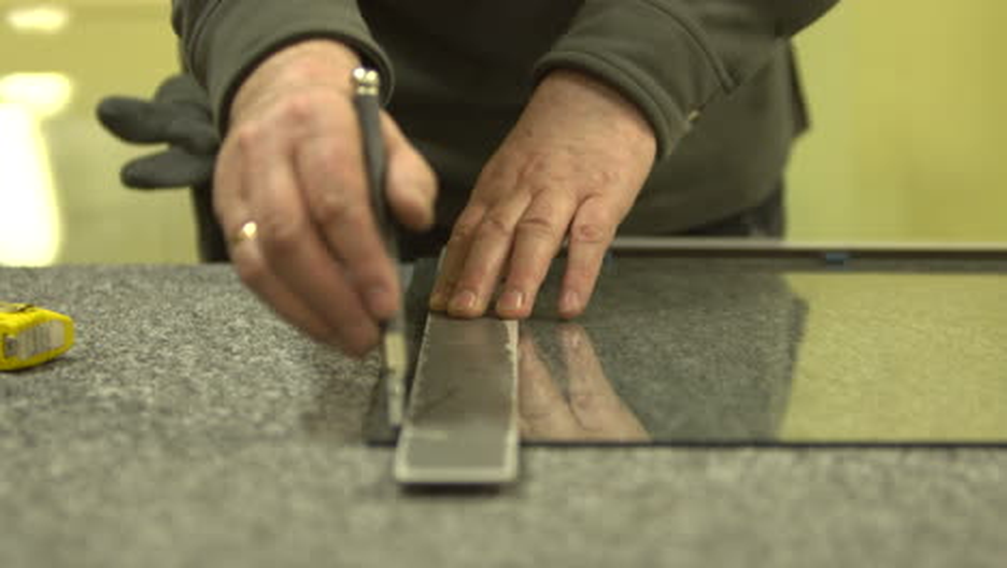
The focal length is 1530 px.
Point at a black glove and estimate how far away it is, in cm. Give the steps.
Location: (171, 130)
Edges: (130, 97), (209, 183)
Apparent size = √((209 − 130)² + (183 − 97)²) = 117 px
Physical size ≈ 7.9 cm
Depth = focal length × physical size / apparent size = 1530 × 7.9 / 117 = 103.3 cm
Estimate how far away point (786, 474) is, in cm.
56.9
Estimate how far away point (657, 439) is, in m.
0.593
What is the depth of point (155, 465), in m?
0.576
